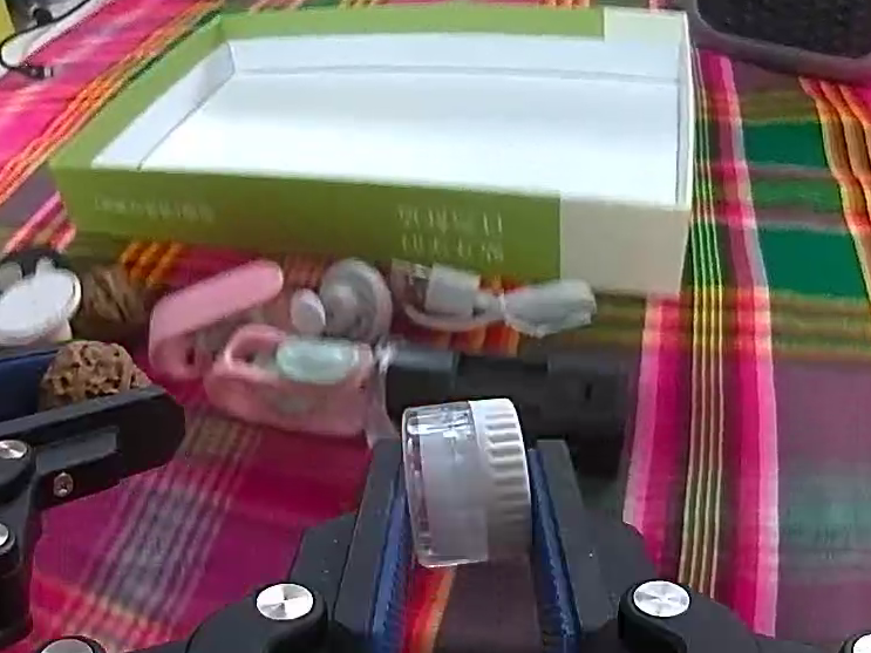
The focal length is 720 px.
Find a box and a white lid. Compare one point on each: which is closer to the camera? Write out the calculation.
Box: pixel (348, 204), depth ≈ 22.2 cm
White lid: pixel (501, 482), depth ≈ 10.4 cm
Comparison: 10.4 < 22.2
Answer: white lid
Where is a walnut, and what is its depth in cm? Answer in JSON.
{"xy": [88, 372], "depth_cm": 14.7}
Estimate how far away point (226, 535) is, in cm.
17.1
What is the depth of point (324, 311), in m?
0.195
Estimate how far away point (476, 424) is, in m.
0.109
